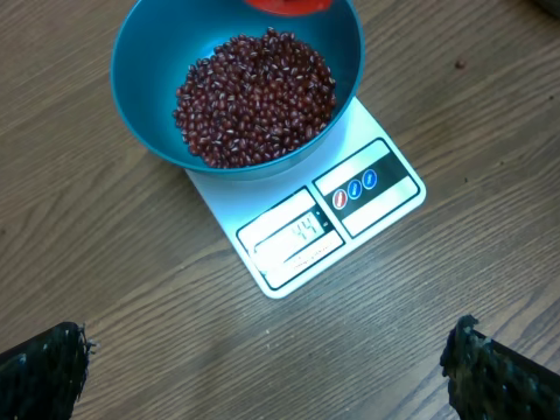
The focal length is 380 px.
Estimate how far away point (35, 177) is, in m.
0.356
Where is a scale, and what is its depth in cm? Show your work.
Location: (296, 216)
Edges: (229, 238), (388, 136)
Apparent size = √((388 − 229)² + (238 − 136)²) = 189 px
Actual size ≈ 15.2 cm
Depth = focal length × actual size ÷ apparent size = 380 × 15.2 ÷ 189 = 30.6 cm
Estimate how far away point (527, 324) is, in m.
0.279
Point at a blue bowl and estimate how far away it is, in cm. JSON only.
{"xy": [172, 30], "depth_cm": 29.3}
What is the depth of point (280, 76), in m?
0.288
